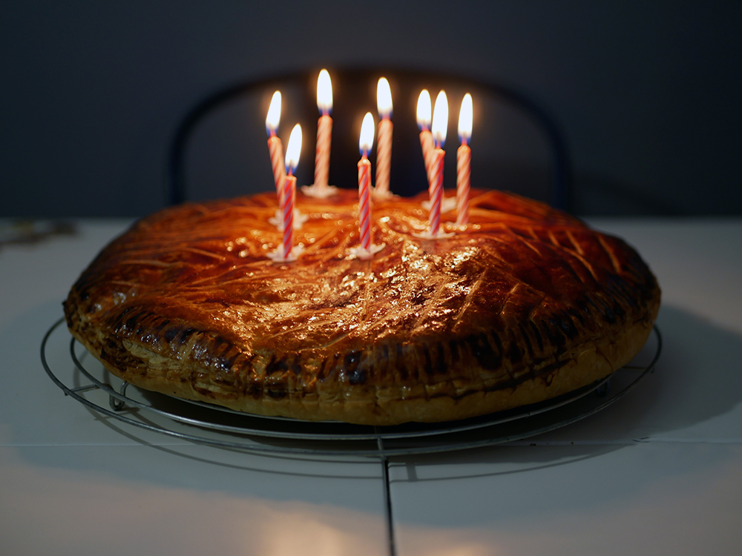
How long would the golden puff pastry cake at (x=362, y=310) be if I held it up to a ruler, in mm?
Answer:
260 millimetres.
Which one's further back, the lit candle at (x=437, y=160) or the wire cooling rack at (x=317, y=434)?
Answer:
The lit candle.
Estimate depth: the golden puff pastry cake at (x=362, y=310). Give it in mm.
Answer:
430 millimetres.
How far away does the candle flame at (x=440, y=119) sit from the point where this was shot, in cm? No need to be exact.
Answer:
50 centimetres.
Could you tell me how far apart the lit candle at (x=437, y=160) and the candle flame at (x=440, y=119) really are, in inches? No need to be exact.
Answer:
1 inch.
